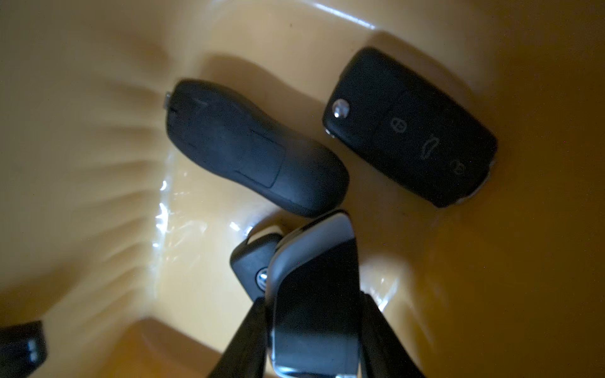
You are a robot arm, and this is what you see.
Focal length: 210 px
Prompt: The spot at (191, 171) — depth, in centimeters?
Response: 10.5 cm

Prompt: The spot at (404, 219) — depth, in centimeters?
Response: 10.1 cm

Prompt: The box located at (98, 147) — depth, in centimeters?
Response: 7.5 cm

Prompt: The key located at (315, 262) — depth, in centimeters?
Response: 7.5 cm

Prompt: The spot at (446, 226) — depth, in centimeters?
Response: 9.9 cm

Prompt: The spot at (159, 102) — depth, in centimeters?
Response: 9.0 cm

